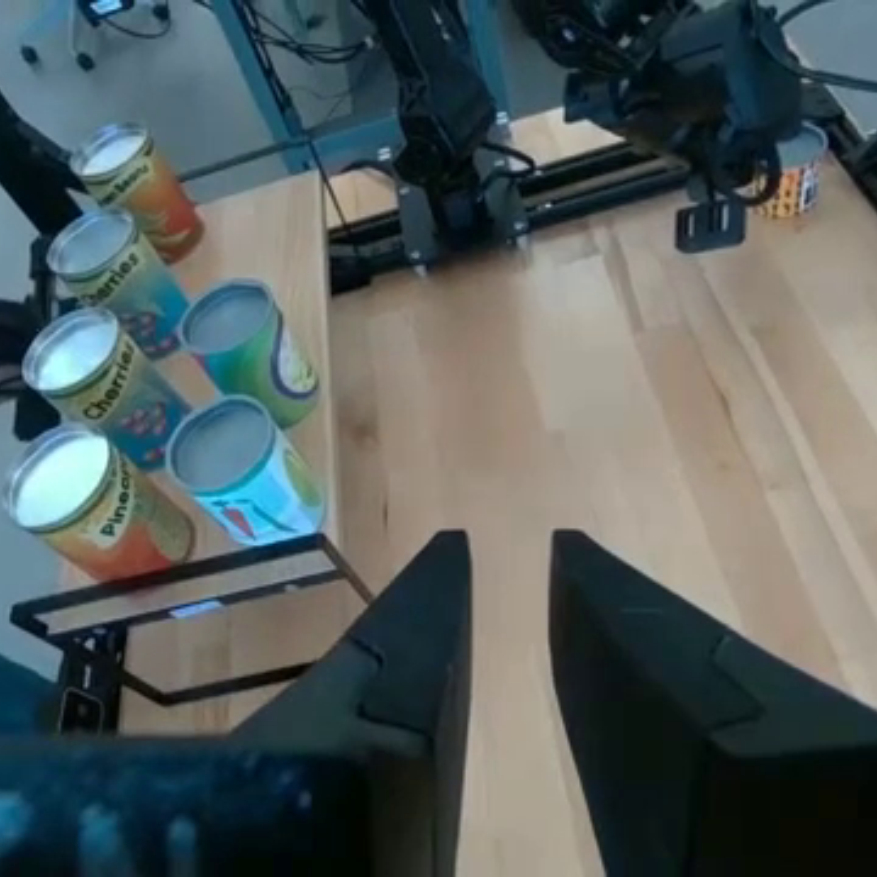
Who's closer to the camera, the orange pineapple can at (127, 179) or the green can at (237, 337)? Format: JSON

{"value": "green can"}

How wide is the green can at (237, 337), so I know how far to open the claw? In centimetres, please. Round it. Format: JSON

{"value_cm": 6}

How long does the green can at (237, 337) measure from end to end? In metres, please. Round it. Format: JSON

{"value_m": 0.10}

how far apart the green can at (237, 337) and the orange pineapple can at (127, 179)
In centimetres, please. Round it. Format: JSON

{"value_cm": 23}

